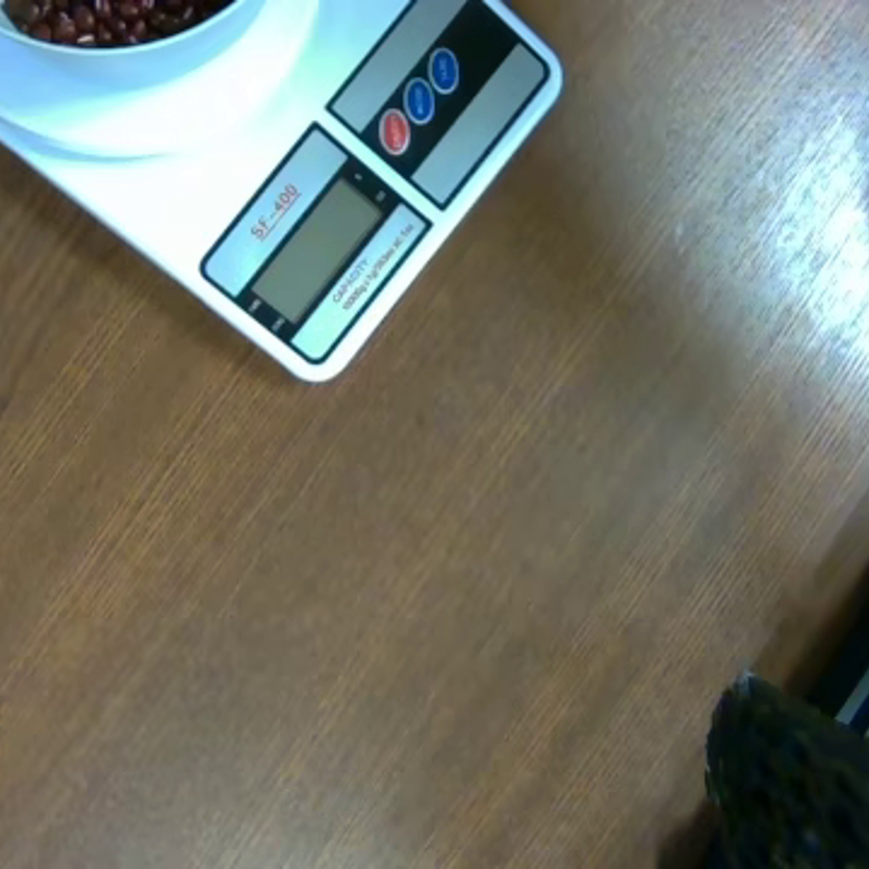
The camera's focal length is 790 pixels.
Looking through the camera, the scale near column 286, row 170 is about 277 millimetres away.
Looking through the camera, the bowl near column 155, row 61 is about 231 millimetres away.
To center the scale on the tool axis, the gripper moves 25 millimetres to the left and 35 millimetres up.
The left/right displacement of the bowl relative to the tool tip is 60 millimetres to the left.
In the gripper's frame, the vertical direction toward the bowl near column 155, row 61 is up.
